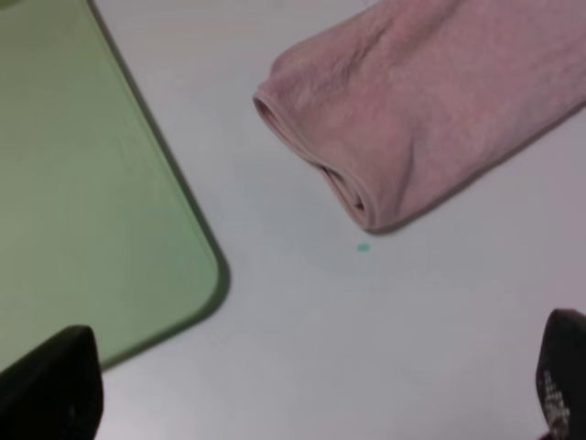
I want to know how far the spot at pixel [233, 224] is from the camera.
429 millimeters.
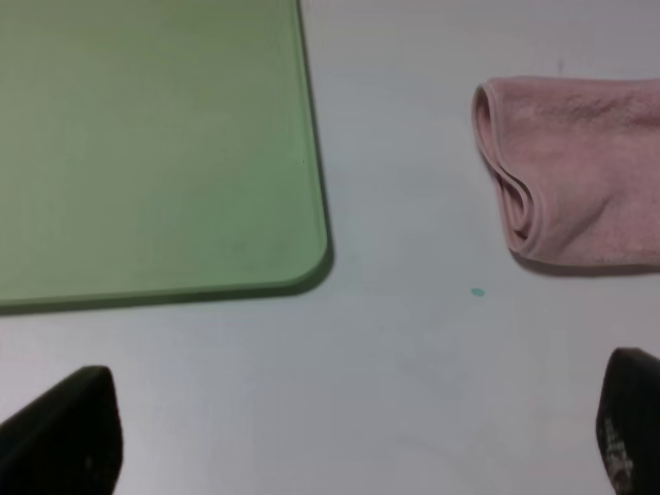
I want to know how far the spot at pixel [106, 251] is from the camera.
422 millimeters.
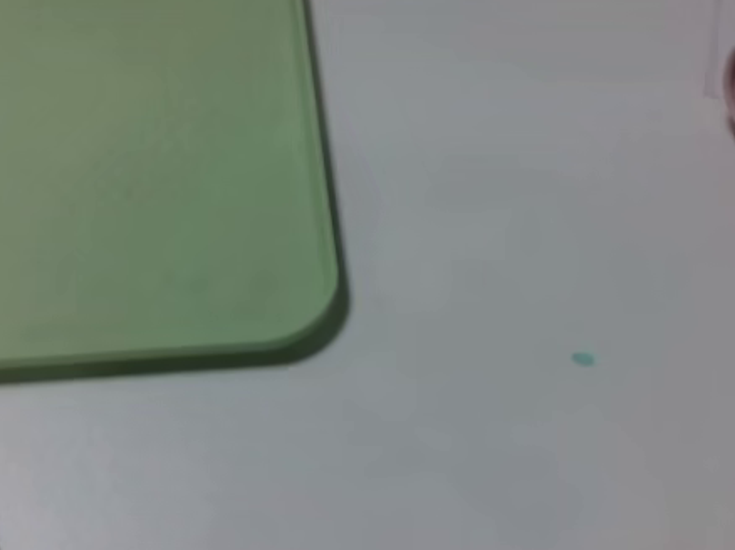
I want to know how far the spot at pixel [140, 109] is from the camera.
483 millimeters.
